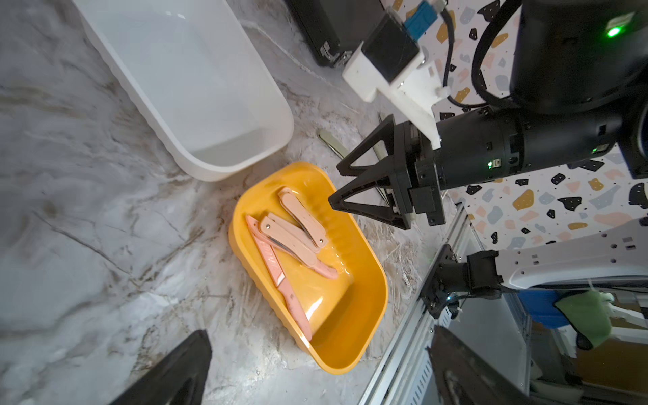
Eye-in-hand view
Horizontally, the pink knives @ (291, 231) is offset from the gripper to the left.
